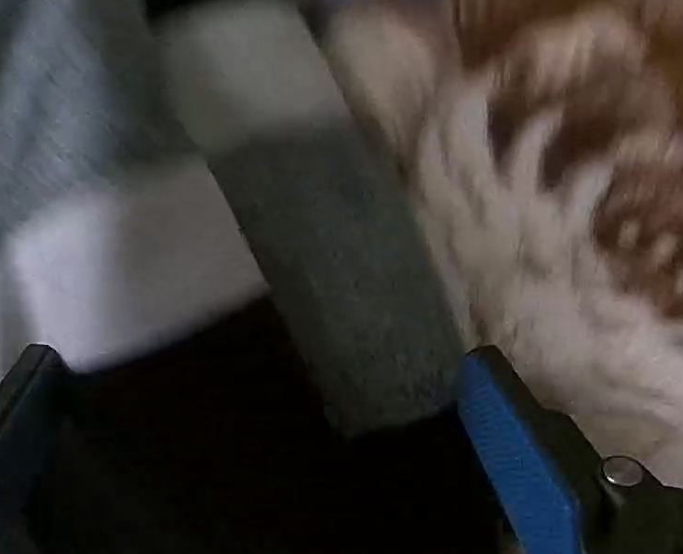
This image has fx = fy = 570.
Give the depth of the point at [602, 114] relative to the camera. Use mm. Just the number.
113
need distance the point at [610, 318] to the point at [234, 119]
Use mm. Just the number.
98
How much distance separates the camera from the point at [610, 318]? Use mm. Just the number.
122
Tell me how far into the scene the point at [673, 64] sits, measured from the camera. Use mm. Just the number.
101
